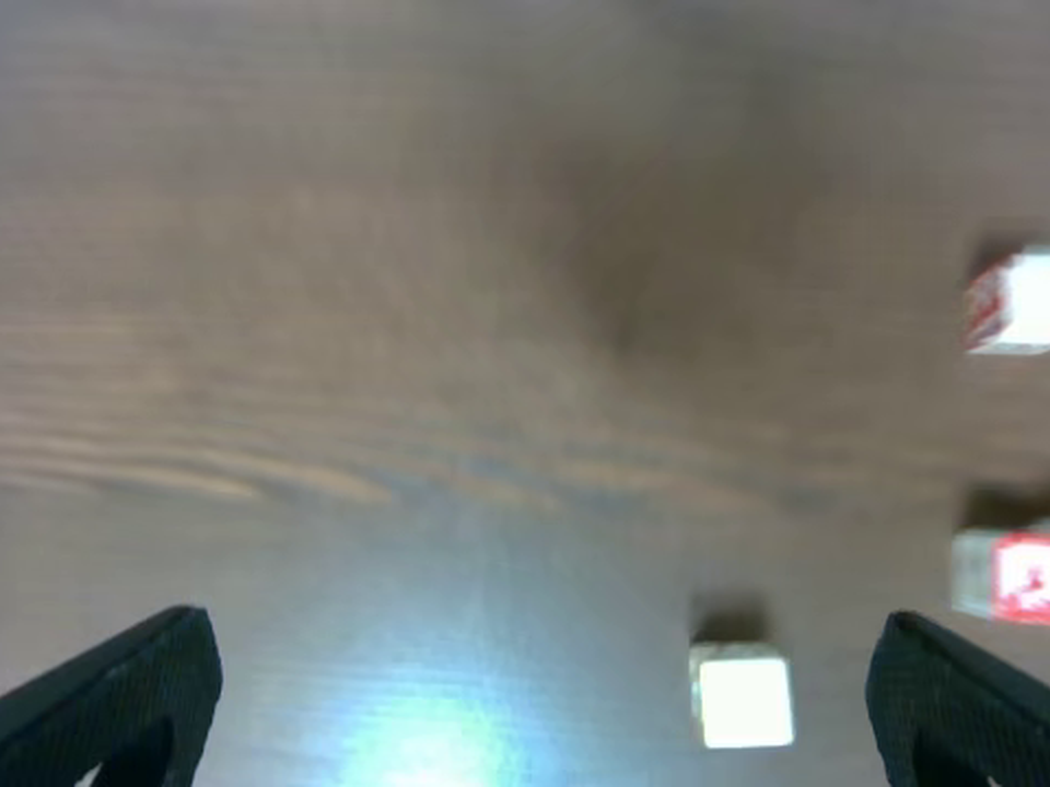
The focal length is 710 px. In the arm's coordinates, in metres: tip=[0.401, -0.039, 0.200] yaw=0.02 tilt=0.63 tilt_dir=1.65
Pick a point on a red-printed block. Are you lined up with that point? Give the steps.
Red-printed block: at (1040, 600)
Where the gripper would land if it went straight down: (553, 561)
Offset right in the picture: about 0.179 m
Offset up in the picture: about -0.011 m
Picture right, in the arm's axes = (cos(yaw), sin(yaw)) = (cos(0.02), sin(0.02)) = (1.000, 0.020)
Picture up, in the arm's axes = (-sin(yaw), cos(yaw)) = (-0.020, 1.000)
Move = offset right * picture right + offset up * picture up = 0.179 * (1.000, 0.020) + (-0.011) * (-0.020, 1.000) = (0.179, -0.007) m
Target = tip + move = (0.401, -0.039) + (0.179, -0.007) = (0.580, -0.046) m
Length of the move = sqrt(0.179^2 + (-0.007)^2) = 0.179 m
Lined up (within 0.02 m)? 0.179 >= 0.02, so no
